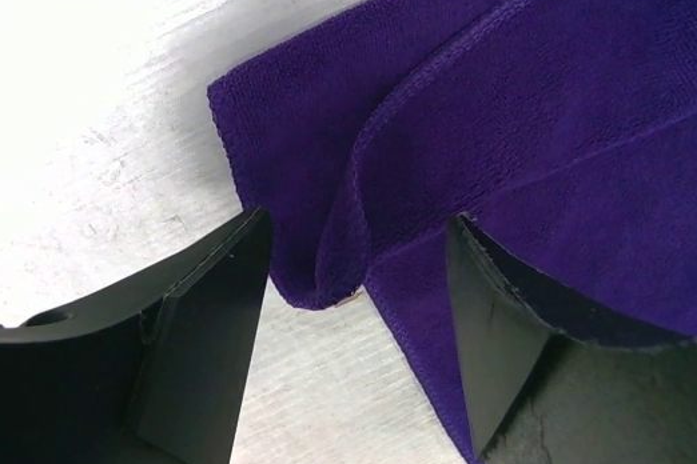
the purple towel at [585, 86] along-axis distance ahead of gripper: 0.05 meters
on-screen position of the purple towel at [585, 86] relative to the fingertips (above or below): above
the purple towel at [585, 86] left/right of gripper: right
